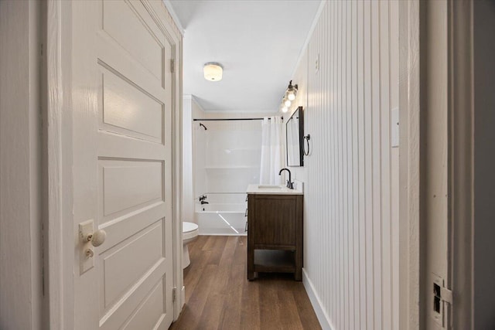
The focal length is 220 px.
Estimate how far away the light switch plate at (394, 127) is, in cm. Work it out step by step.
Edge pixels: (395, 107), (394, 147)
Actual size ≈ 13.9 cm
Apparent size = sqrt((395 - 394)^2 + (147 - 107)^2) = 40 px
Depth = focal length * actual size / apparent size = 220 * 13.9 / 40 = 76.5 cm
